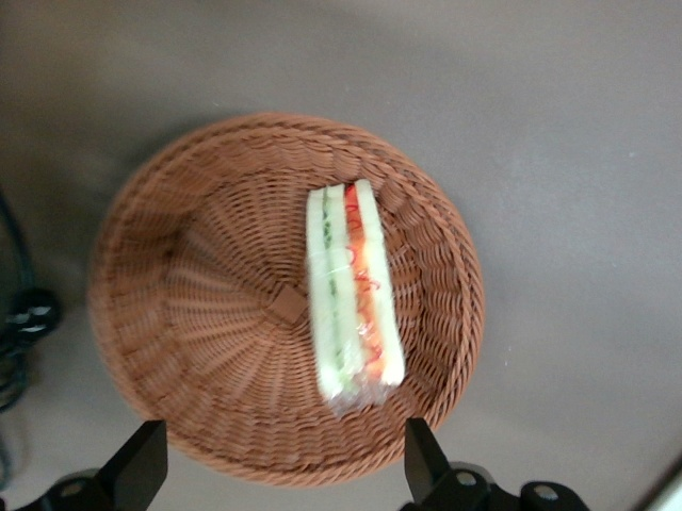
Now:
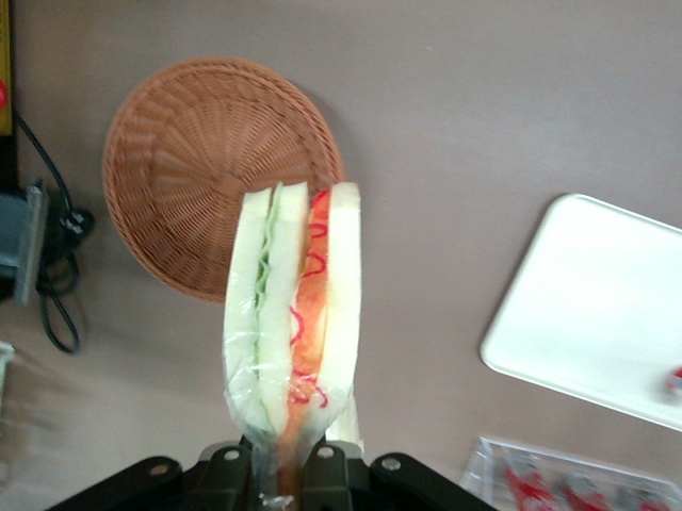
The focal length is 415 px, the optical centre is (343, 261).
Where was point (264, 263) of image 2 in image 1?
moved
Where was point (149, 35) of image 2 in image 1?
[204, 56]
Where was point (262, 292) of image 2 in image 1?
moved
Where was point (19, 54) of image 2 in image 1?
out of view
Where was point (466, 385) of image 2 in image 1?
out of view
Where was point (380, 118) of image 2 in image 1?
[532, 238]
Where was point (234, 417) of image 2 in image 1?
moved
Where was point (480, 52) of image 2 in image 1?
out of view
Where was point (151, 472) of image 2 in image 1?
on the gripper
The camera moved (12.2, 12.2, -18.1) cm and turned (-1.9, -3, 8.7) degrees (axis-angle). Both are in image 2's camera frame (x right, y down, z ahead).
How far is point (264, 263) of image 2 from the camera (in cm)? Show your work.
In image 1: it moved, so can't triangulate
Estimated depth ~ 13.3 cm
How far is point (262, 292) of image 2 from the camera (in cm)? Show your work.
In image 1: it moved, so can't triangulate
Estimated depth ~ 12.8 cm
